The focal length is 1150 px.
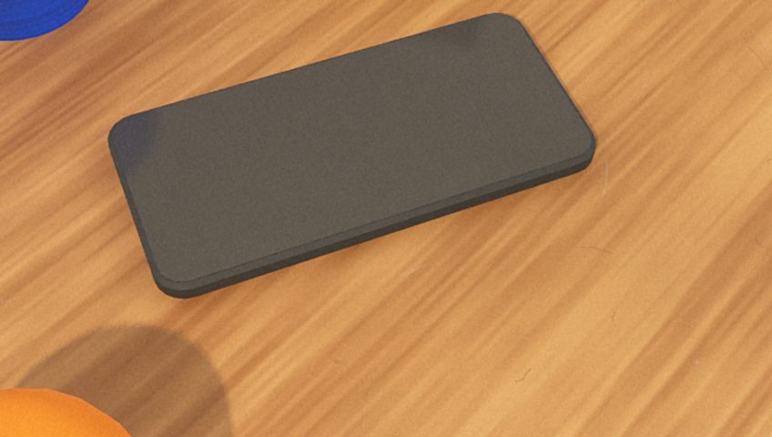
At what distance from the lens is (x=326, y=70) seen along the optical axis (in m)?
0.396

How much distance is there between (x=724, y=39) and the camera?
420 mm

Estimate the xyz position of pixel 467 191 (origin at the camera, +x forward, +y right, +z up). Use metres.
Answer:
(0.368, 0.026, 0.009)

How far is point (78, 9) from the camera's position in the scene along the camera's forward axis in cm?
42.0

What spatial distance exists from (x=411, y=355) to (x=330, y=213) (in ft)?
0.173

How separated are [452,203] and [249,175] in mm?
65

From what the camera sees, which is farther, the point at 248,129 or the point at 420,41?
the point at 420,41

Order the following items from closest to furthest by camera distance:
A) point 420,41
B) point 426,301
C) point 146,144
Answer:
1. point 426,301
2. point 146,144
3. point 420,41

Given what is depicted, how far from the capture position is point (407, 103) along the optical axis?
1.275 feet

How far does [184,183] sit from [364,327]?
75 millimetres

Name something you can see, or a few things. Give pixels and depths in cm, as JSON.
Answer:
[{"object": "phone", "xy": [343, 152], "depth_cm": 37.6}]

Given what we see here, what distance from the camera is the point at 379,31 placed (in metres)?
0.419

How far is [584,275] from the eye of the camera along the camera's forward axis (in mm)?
360

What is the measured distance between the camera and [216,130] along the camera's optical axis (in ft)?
1.248

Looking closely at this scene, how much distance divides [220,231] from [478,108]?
0.097 metres

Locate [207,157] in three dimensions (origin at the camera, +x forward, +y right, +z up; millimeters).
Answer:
(374, -58, 20)

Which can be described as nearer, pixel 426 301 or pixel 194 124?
pixel 426 301

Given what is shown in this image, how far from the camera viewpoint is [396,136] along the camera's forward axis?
0.380m
